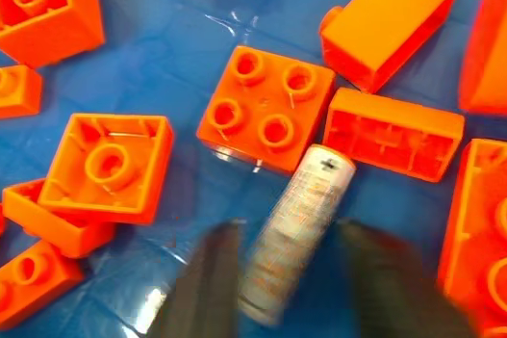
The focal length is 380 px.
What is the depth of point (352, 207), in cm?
11.2
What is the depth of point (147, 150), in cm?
11.9
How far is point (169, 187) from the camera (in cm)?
12.7
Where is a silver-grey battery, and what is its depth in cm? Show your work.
Pixel: (300, 231)
Edges: (248, 316), (335, 150)
Size in pixels = sqrt((335 - 248)^2 + (316 - 150)^2) = 187 px
Actual size ≈ 4.9 cm
Distance = focal length * actual size / size in pixels = 380 * 4.9 / 187 = 10.0 cm
